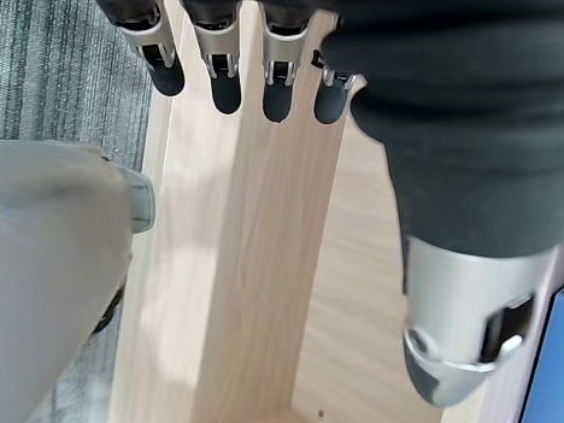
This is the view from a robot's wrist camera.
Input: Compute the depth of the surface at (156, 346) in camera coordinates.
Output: ~49.6 centimeters
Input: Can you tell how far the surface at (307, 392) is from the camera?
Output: ~69.3 centimeters
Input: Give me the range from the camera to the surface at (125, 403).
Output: ~49.5 centimeters
